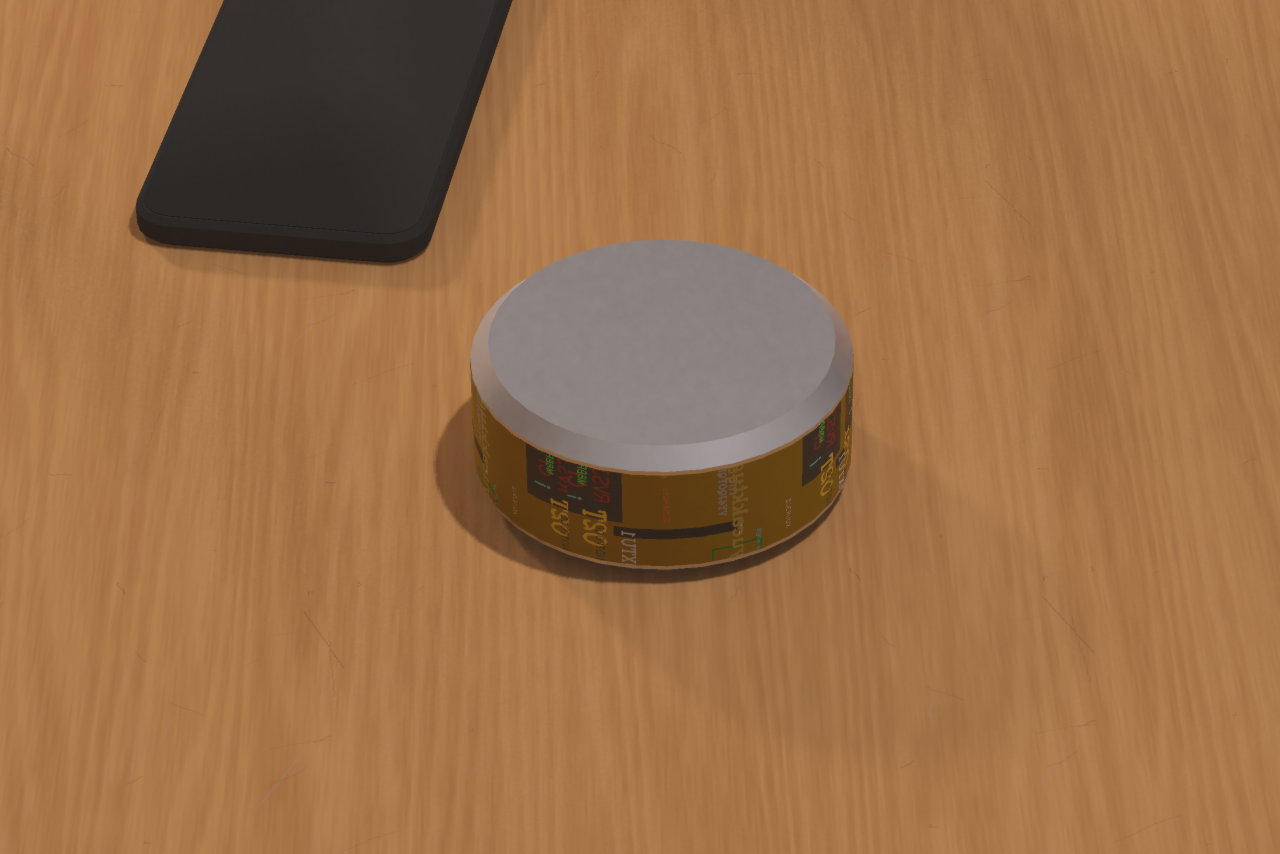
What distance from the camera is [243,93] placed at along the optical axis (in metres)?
1.124

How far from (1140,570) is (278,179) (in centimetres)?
24.4

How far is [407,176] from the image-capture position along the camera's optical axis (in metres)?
1.094

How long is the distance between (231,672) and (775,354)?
0.455 ft

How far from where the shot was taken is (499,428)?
0.980 meters

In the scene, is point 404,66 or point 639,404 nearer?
point 639,404

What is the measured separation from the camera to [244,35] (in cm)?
114.5

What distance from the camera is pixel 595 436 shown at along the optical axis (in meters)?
0.967

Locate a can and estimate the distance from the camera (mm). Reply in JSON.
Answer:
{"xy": [662, 405], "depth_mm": 975}

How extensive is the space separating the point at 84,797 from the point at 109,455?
4.55 inches

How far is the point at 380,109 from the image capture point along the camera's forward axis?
111.7cm

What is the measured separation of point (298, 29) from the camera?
3.764 feet

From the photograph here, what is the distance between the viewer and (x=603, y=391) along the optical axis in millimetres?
979

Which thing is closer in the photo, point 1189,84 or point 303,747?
point 303,747

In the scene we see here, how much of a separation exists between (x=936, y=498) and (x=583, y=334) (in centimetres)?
8.7

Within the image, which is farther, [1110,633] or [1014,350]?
[1014,350]

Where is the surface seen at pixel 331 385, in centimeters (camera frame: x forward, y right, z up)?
(104.1, -7.1, 1.0)

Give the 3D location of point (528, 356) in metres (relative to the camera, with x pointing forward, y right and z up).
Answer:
(0.990, -0.025, 0.016)
